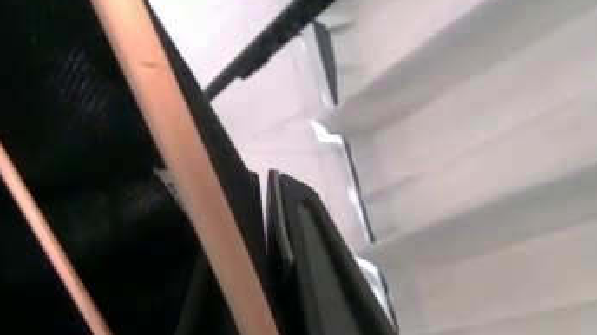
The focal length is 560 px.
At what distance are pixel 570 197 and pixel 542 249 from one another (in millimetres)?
134

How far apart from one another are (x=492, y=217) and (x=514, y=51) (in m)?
0.366

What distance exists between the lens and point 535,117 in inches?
50.31

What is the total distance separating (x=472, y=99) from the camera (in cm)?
140.0

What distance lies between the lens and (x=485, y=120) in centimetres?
137.5

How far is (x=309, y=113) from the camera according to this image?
5.555 ft

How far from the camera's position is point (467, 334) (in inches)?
56.23

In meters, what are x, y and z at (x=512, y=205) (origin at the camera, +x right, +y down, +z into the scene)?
(0.455, 0.085, 1.285)

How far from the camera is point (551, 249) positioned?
4.121ft

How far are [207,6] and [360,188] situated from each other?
67.8 centimetres

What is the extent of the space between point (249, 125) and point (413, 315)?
26.66 inches

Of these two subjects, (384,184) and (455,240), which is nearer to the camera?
(455,240)

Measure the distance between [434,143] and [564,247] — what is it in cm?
40.0

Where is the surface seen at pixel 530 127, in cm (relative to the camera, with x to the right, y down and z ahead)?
(48.5, -8.2, 128.4)

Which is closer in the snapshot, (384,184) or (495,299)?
(495,299)

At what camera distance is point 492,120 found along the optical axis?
4.472 ft

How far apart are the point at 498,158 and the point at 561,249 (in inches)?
9.26

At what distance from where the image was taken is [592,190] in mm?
1174

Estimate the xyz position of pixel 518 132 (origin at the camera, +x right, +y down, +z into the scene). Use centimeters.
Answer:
(47.1, -7.3, 131.1)

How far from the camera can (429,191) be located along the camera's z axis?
1.506 metres
